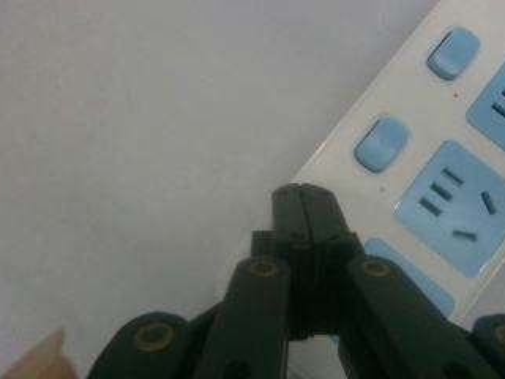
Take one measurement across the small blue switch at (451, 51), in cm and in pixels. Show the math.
True span ~ 1.1 cm
Edges: (440, 43), (466, 63)
Apparent span = sqrt((466 - 440)**2 + (63 - 43)**2) = 33 px
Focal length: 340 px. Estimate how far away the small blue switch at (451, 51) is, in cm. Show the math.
Depth = focal length * true span / apparent span = 340 * 1.1 / 33 = 11.3 cm
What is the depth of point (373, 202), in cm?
11.2
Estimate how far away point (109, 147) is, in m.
0.142
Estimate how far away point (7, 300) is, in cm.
13.4
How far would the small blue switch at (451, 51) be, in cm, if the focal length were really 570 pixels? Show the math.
Depth = focal length * true span / apparent span = 570 * 1.1 / 33 = 19.0 cm
